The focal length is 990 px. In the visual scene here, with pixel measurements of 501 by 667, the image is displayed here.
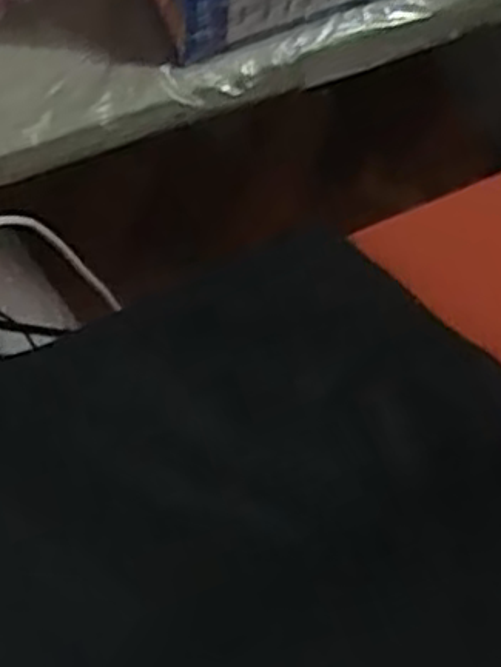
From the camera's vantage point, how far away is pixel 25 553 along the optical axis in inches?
15.79

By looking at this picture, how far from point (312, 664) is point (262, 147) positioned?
27.94 inches

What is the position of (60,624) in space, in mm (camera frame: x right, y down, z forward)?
(-76, 115, 399)

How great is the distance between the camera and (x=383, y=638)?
0.400 meters

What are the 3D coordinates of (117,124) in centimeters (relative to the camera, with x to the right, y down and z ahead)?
(-8.6, -13.6, 62.6)

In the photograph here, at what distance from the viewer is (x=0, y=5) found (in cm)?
64.2

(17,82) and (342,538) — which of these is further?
(17,82)

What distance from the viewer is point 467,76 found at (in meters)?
0.999

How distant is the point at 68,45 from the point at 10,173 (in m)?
0.092

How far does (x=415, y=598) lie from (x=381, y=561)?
18 mm

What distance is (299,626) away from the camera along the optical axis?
402 millimetres

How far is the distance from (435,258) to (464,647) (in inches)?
6.23

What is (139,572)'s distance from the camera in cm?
40.4

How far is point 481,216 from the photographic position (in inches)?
17.64

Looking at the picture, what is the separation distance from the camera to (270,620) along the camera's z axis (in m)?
0.404

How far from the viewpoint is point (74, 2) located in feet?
2.087

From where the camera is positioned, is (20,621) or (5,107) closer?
(20,621)

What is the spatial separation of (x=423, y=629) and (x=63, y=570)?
14.2cm

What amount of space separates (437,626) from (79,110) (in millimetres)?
384

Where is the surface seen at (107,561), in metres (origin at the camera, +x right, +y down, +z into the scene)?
(-0.058, 0.091, 0.404)

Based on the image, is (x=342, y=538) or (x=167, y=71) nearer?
(x=342, y=538)
